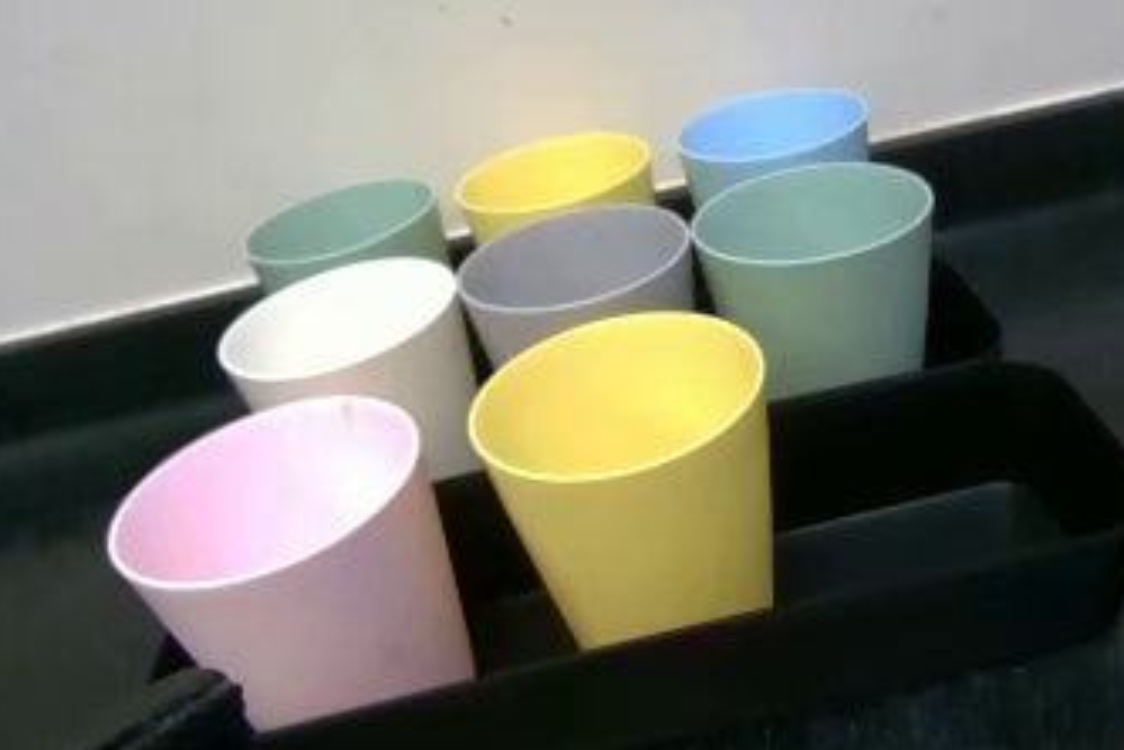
Operator: Should a rope on the black tray at x=956, y=481 be pulled rightwards to centre it in the frame?
Robot: no
Operator: If the camera turned away from the pink cup by mistake, from which edge of the view would the pink cup leave, left or right?
Robot: left
